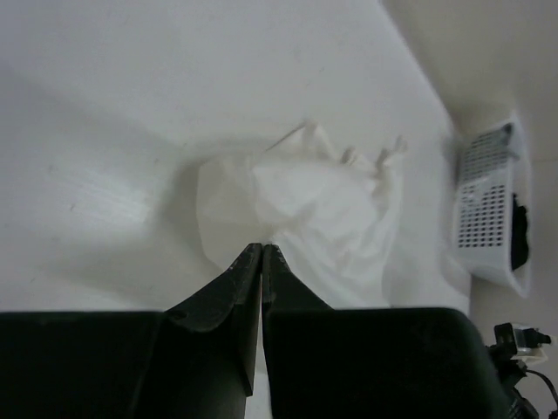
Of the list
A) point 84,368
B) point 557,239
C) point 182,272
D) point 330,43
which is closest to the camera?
point 84,368

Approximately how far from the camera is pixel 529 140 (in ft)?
2.507

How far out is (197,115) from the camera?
27.2 centimetres

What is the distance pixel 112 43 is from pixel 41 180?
0.341 feet

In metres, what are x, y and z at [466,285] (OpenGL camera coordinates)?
(0.429, -0.158, -0.747)

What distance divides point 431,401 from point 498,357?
48.2 cm

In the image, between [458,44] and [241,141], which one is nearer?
[241,141]

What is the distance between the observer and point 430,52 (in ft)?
1.990

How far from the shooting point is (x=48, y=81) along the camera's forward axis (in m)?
0.199

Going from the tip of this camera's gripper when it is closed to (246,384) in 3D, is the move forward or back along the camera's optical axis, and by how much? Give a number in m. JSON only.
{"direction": "back", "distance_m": 0.062}

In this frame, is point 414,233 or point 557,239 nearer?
point 414,233

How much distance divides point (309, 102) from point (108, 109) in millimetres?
220

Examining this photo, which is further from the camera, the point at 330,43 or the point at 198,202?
the point at 330,43

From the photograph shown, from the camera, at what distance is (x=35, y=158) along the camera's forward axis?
19.3 cm

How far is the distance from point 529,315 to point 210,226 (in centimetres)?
78.8

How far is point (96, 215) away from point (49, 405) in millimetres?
210

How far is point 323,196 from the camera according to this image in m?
0.320

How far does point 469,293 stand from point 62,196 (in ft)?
2.713

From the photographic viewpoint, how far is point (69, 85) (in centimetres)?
20.7

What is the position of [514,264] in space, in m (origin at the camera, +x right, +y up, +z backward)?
(0.516, -0.107, -0.717)

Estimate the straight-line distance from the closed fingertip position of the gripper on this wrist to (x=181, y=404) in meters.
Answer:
0.108

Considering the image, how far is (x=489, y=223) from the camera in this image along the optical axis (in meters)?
0.631

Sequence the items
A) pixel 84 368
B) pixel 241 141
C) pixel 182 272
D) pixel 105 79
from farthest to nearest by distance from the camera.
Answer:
pixel 241 141 → pixel 182 272 → pixel 105 79 → pixel 84 368

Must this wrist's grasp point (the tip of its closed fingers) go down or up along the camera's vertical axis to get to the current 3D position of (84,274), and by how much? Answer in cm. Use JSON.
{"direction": "down", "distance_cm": 2.1}

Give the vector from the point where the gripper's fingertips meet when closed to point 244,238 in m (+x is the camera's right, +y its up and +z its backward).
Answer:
(-0.017, -0.003, -0.121)

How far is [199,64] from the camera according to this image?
0.275 metres

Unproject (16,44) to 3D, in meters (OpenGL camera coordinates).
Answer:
(-0.144, 0.096, -0.189)
